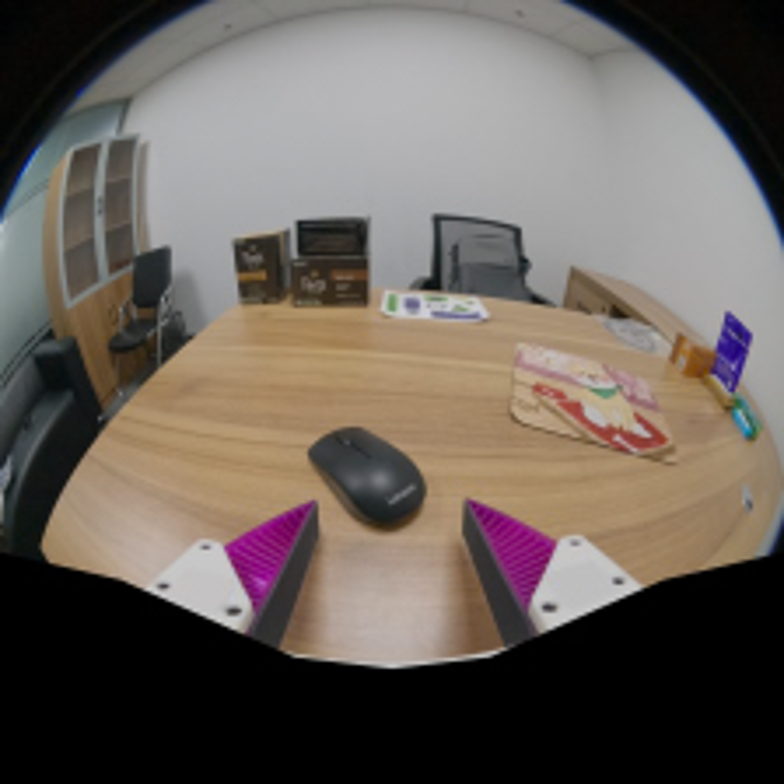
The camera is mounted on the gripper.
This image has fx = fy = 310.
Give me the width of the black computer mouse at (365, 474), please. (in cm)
6.0 cm.
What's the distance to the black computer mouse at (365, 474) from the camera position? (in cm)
22.0 cm.
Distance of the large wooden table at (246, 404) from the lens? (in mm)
322 mm.
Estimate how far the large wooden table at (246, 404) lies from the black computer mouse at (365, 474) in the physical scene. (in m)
0.184 m.
